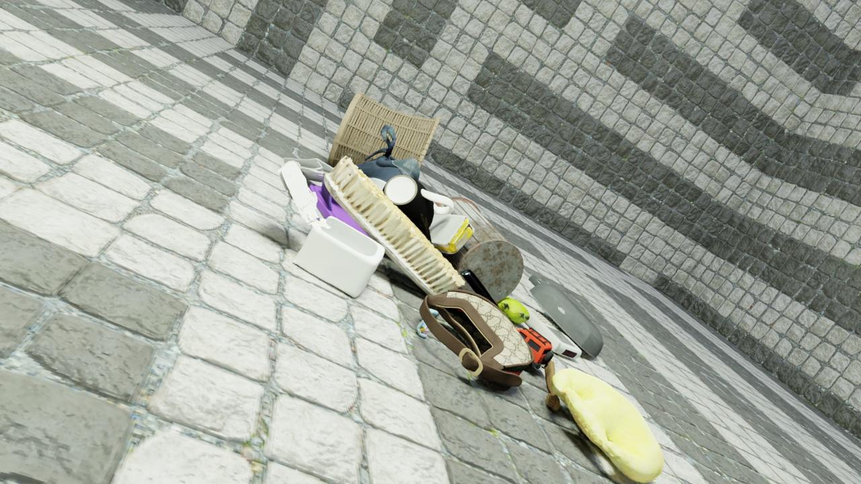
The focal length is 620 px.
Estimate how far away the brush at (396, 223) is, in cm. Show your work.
Edges: (333, 166), (452, 290)
True span across the view ≈ 25.0 cm
Apparent span = √((452 - 333)² + (290 - 166)²) = 172 px
Distance from the camera = focal length × true span / apparent span = 620 × 25.0 / 172 = 90.1 cm
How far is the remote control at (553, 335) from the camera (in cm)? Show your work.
Edges: (527, 307), (580, 356)
True span across the view ≈ 12.9 cm
Apparent span = √((580 - 527)² + (356 - 307)²) = 72 px
Distance from the camera = focal length × true span / apparent span = 620 × 12.9 / 72 = 111.1 cm
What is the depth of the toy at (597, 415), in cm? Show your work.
Edges: (546, 366), (662, 472)
True span across the view ≈ 19.4 cm
Apparent span = √((662 - 546)² + (472 - 366)²) = 157 px
Distance from the camera = focal length × true span / apparent span = 620 × 19.4 / 157 = 76.6 cm
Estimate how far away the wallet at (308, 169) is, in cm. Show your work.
Edges: (289, 157), (321, 182)
True span across the view ≈ 7.4 cm
Apparent span = √((321 - 289)² + (182 - 157)²) = 41 px
Distance from the camera = focal length × true span / apparent span = 620 × 7.4 / 41 = 111.9 cm
